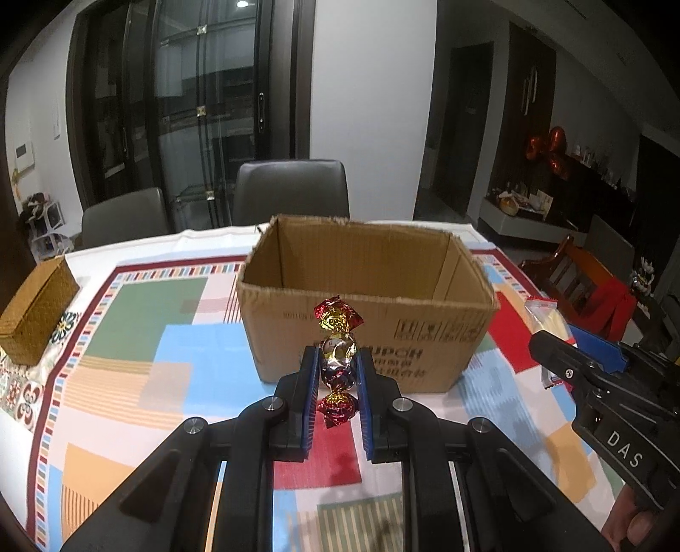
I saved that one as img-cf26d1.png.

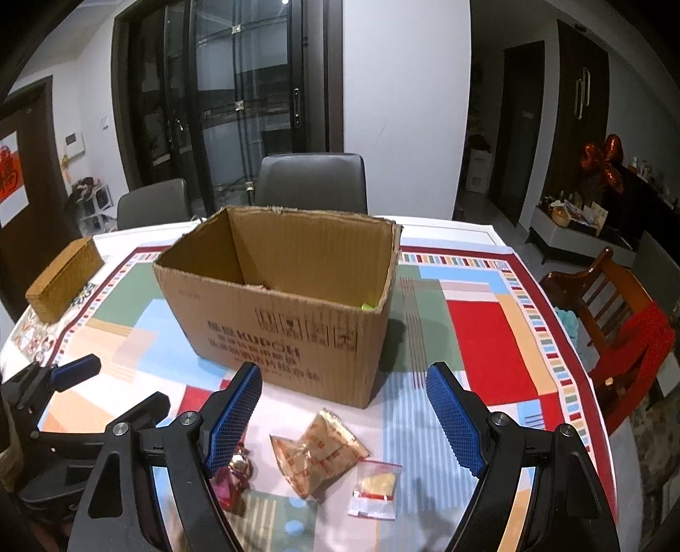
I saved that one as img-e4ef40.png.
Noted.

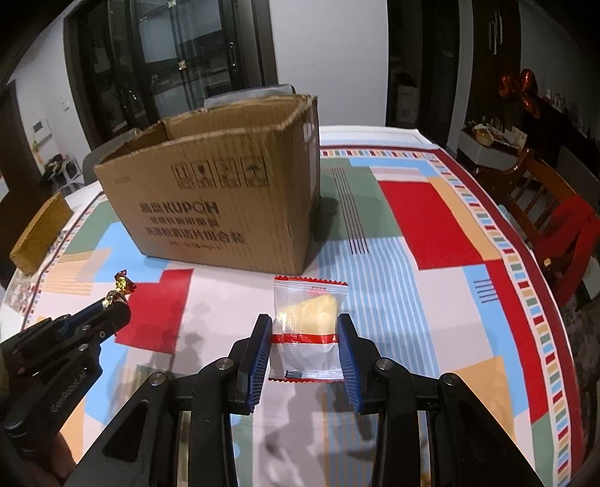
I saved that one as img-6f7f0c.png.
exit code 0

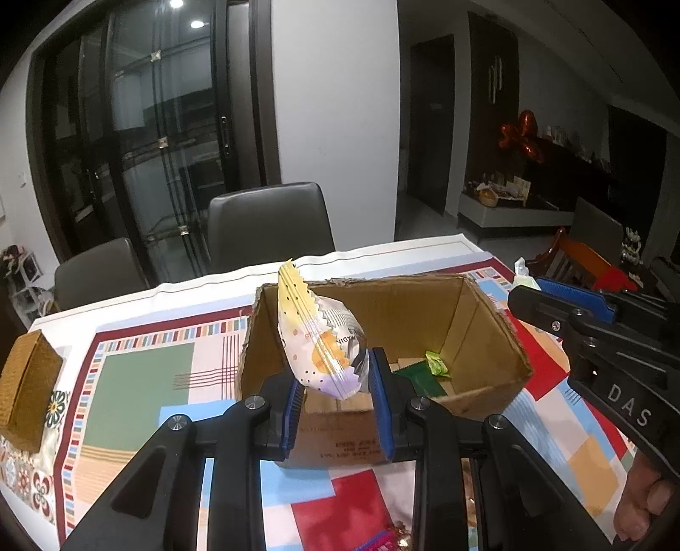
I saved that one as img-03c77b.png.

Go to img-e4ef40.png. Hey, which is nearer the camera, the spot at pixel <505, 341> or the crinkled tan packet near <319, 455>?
The crinkled tan packet near <319, 455>.
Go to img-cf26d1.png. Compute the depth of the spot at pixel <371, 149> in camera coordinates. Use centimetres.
117.7 cm.
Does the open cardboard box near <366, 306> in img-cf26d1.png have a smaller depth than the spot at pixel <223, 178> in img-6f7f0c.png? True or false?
False.
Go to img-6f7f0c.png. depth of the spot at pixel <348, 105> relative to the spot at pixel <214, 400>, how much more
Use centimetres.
101.0 cm.
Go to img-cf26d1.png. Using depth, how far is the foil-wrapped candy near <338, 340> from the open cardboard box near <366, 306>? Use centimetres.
8.8 cm.
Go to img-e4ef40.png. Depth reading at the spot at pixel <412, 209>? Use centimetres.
131.9 cm.
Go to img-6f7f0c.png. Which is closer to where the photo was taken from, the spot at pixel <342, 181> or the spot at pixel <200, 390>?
The spot at pixel <200, 390>.
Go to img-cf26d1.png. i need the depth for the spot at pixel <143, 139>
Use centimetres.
104.7 cm.
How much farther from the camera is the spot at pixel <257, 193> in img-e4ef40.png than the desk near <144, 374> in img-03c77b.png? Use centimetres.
50.9 cm.
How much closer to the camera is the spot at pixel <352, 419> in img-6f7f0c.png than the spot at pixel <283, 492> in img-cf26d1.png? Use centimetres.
5.3 cm.
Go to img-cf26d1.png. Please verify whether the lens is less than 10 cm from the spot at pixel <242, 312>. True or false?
False.
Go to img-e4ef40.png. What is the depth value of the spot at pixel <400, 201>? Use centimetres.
130.0 cm.
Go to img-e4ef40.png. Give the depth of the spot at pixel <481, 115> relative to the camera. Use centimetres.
251.4 cm.
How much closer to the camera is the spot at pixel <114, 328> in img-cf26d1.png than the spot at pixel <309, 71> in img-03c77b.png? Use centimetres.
51.4 cm.
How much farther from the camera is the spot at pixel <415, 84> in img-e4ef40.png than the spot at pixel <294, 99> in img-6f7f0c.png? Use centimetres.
66.1 cm.
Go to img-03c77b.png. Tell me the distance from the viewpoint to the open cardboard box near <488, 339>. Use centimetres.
23.4 cm.
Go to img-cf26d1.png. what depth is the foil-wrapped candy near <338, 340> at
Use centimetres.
11.8 cm.
